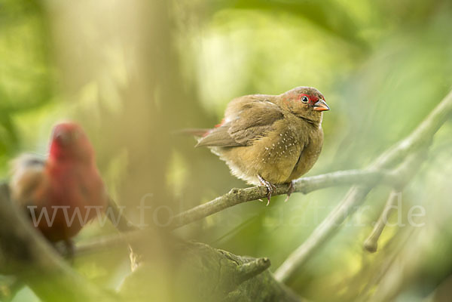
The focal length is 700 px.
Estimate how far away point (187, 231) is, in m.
0.39
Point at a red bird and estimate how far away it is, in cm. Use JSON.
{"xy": [59, 184], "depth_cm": 36.3}
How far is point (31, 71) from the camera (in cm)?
43.3
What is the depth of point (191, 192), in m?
0.40
